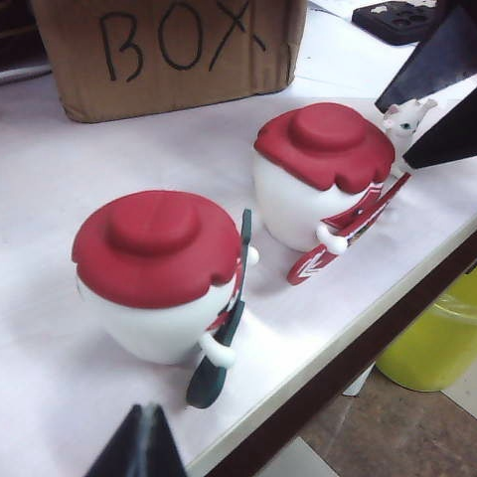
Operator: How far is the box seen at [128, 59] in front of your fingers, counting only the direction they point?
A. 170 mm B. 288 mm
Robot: B.
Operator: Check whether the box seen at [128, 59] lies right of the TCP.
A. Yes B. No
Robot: B.
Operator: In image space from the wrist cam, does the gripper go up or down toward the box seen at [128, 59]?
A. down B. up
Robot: B.
